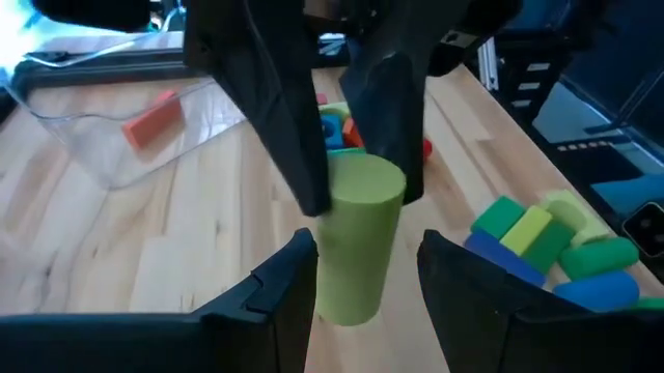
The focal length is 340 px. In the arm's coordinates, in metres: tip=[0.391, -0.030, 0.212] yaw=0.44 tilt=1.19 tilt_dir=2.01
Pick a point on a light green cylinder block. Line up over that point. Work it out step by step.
Light green cylinder block: pixel (358, 238)
Spot straight below the gripper: (366, 248)
Offset right in the picture ~ -0.003 m
Offset up in the picture ~ -0.001 m
Picture right, in the arm's axes = (cos(yaw), sin(yaw)) = (cos(0.44), sin(0.44)) = (0.905, 0.426)
Picture up, in the arm's axes = (-sin(yaw), cos(yaw)) = (-0.426, 0.905)
Move = offset right * picture right + offset up * picture up = -0.003 * (0.905, 0.426) + (-0.001) * (-0.426, 0.905) = (-0.002, -0.002) m
Target = tip + move = (0.391, -0.030) + (-0.002, -0.002) = (0.389, -0.032) m
Length of the move = sqrt((-0.002)**2 + (-0.002)**2) = 0.003 m
Lined up before moving (within 0.02 m)? 0.003 < 0.02, so yes
